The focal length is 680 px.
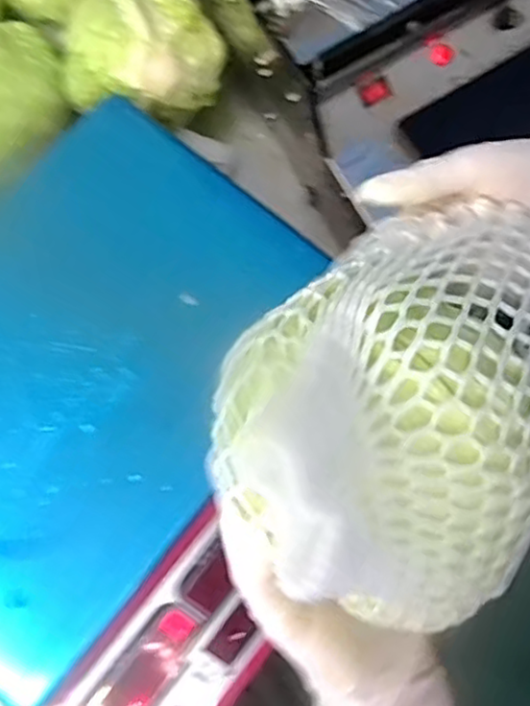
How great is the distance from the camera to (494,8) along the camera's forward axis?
40.7 cm

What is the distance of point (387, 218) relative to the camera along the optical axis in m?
0.28

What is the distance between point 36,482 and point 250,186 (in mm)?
281

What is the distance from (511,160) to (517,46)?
0.19 metres

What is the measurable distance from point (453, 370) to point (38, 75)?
387 millimetres

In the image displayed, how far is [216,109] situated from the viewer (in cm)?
51.9

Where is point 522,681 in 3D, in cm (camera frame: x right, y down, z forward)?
(8.7, 10.6, 24.1)

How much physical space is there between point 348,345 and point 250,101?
0.36 m

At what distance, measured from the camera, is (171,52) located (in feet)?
1.50

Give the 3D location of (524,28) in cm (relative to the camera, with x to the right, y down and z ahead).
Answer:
(17.5, -22.1, 42.1)

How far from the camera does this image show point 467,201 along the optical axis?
0.29 meters

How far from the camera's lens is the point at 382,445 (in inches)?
8.28

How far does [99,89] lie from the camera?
1.506 ft

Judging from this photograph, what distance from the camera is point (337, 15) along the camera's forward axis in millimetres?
382

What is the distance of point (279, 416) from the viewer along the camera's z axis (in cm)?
18.4

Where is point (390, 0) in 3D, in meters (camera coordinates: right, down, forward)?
(0.077, -0.216, 0.379)
